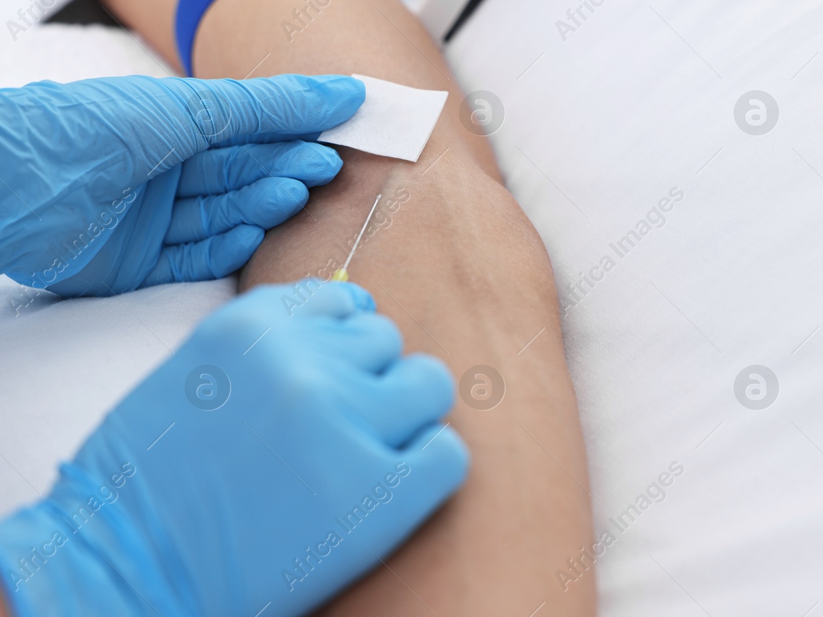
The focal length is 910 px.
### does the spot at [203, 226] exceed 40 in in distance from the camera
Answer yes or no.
No

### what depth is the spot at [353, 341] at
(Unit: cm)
29.3

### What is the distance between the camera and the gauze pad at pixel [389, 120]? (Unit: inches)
14.8

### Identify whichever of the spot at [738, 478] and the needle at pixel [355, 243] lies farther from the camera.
needle at pixel [355, 243]

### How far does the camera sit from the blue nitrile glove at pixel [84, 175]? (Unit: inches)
13.8

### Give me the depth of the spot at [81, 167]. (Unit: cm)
35.1

